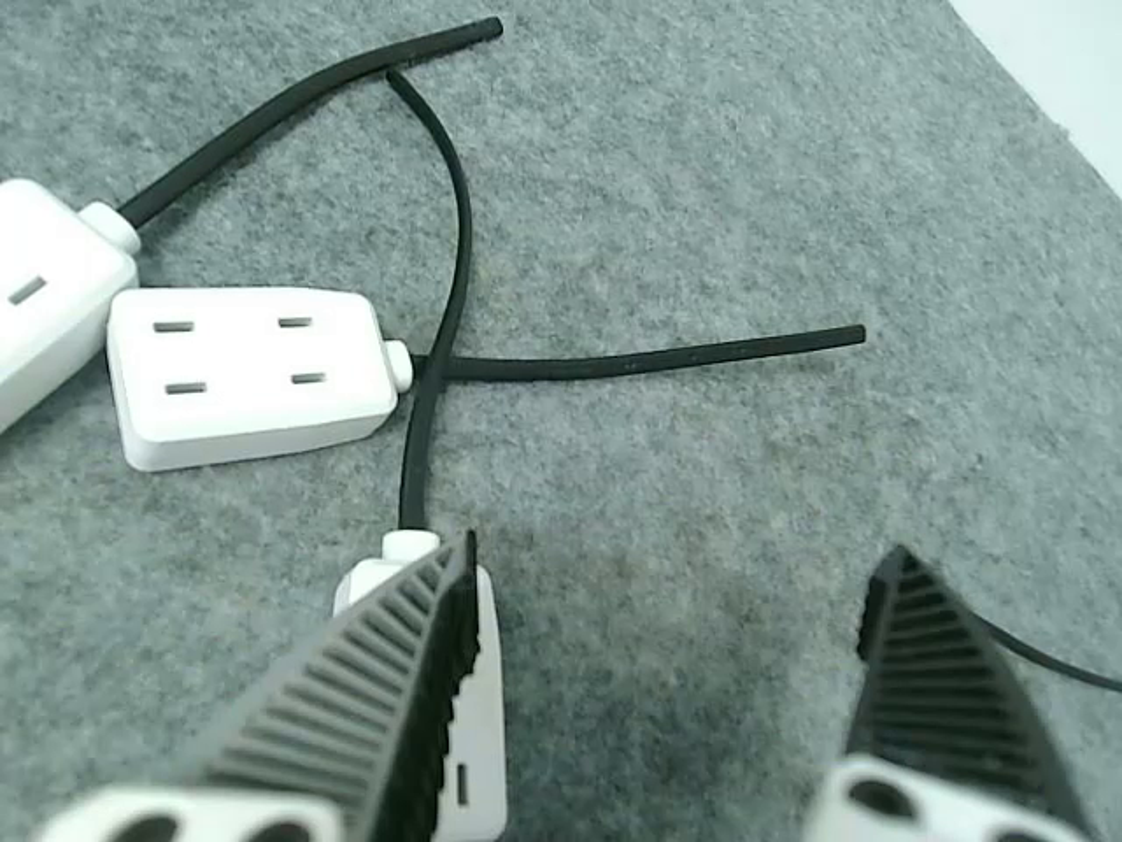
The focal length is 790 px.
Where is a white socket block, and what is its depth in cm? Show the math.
Pixel: (242, 372)
Edge pixels: (112, 384), (404, 348)
Size in the image = √((404 - 112)² + (384 - 348)²) = 294 px
Actual size ≈ 5.6 cm
Distance = focal length · actual size / size in the image = 790 · 5.6 / 294 = 15.0 cm
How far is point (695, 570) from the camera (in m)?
0.199
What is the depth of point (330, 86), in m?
0.197
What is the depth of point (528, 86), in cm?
23.2
